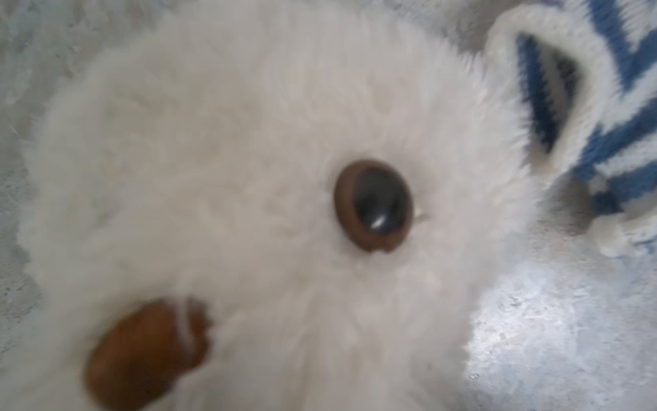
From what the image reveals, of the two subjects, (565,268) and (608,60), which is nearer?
(608,60)

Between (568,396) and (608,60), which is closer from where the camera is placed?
(608,60)

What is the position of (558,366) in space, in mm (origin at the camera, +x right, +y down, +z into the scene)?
(97, 64, 129)

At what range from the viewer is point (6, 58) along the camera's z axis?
0.15m

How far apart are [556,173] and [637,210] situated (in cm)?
2.7

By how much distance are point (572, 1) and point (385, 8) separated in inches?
2.38

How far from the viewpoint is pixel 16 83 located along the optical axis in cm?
14.8

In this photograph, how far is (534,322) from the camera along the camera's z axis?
0.426ft

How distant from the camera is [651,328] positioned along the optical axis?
0.415ft

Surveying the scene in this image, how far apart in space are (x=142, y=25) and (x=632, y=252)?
196 mm

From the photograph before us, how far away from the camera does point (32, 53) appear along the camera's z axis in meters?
0.15

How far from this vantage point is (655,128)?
0.11m

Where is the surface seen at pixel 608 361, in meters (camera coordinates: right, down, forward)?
(0.117, 0.061, 0.128)

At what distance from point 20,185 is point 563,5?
21.6 centimetres

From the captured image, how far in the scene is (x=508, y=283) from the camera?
5.15 inches

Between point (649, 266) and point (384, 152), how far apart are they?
13.5 centimetres

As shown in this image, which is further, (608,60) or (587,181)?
(587,181)

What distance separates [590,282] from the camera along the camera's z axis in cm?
12.8

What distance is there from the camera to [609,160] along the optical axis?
0.11 metres

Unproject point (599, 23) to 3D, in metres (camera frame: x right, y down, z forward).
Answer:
(0.084, -0.052, 0.110)

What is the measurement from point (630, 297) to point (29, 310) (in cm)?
26.3
